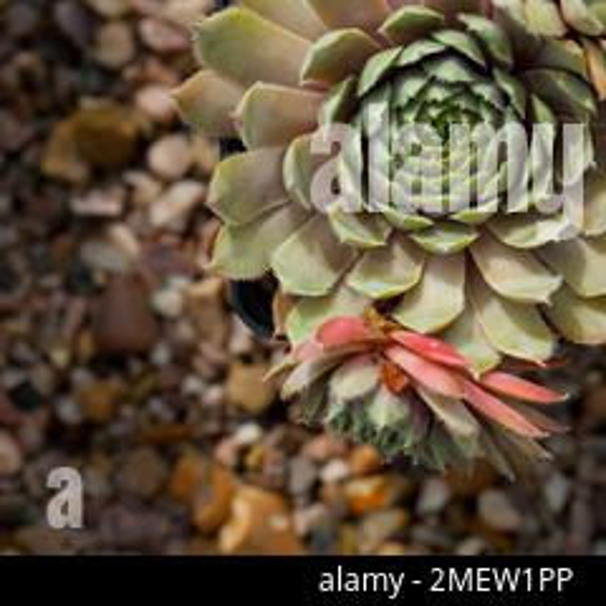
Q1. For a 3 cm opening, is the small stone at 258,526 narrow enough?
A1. Yep

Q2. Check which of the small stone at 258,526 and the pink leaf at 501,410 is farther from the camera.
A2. The small stone, by depth.

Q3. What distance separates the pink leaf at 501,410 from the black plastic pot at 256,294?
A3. roughly 8.0 cm

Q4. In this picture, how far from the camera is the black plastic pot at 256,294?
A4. Close to 54.3 cm.

